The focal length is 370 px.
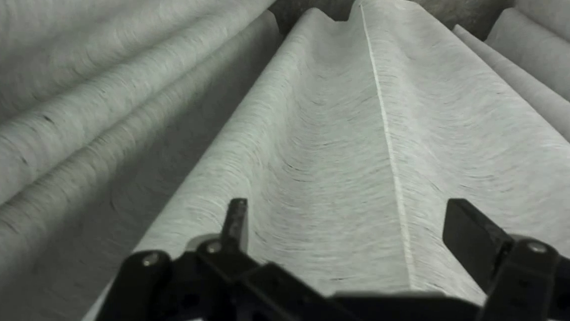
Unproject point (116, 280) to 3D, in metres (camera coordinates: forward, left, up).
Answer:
(0.097, 0.046, -0.033)

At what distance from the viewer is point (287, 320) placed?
3.13 inches

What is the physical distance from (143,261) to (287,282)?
0.04 metres

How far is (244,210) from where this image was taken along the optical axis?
144 mm

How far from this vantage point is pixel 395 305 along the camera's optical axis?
3.65 inches

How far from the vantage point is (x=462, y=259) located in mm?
145

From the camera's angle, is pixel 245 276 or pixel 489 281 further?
pixel 489 281

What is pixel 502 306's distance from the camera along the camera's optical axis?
83 mm

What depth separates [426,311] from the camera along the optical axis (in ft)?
0.30

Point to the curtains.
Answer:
(332, 133)

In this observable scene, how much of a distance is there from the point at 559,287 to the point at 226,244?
103mm

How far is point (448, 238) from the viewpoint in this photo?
15.8 centimetres

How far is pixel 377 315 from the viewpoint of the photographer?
0.292 ft

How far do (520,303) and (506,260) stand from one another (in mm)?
22

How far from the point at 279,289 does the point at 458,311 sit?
45 millimetres

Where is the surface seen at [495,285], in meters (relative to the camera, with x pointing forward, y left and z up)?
(0.092, -0.052, -0.031)
